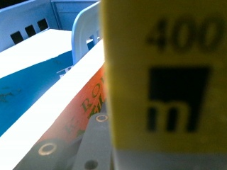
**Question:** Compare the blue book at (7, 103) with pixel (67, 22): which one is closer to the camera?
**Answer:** The blue book at (7, 103)

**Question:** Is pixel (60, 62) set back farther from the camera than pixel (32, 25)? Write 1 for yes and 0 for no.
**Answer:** 0

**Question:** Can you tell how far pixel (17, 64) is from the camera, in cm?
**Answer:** Approx. 12.8 cm

